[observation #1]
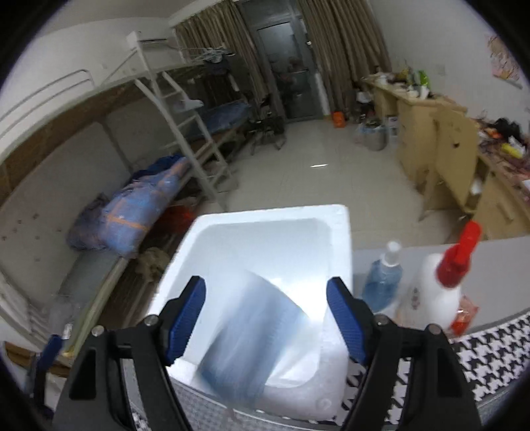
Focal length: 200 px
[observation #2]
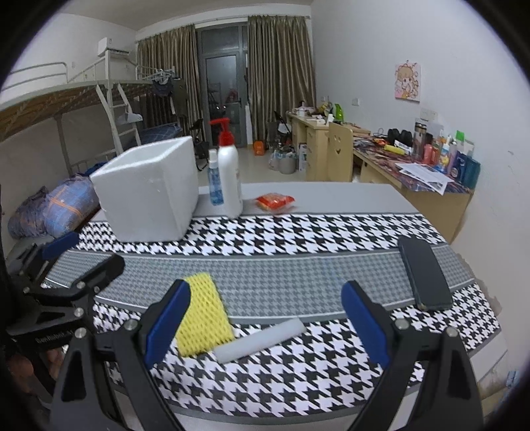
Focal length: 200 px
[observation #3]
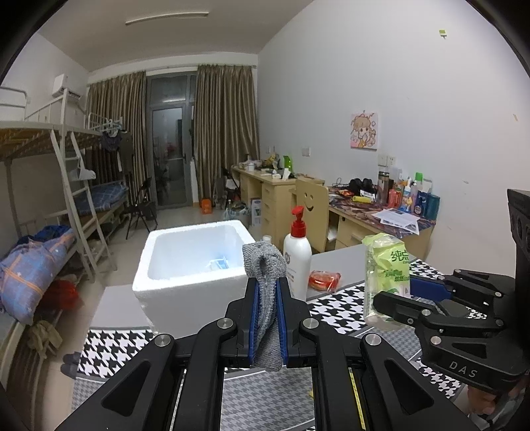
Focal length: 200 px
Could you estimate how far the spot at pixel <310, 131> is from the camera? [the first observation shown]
2.85 m
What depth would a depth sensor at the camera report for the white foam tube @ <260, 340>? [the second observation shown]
0.20 m
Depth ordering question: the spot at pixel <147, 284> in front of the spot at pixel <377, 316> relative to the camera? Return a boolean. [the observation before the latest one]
false
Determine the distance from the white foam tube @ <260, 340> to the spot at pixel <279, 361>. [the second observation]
0.03 m
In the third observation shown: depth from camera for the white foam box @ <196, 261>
0.37 m
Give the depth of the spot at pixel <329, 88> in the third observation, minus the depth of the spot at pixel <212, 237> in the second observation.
1.24 m
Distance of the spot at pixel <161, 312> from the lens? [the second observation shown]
0.08 m
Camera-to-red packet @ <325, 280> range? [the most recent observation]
0.44 m
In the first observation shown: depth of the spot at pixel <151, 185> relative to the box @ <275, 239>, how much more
1.01 m
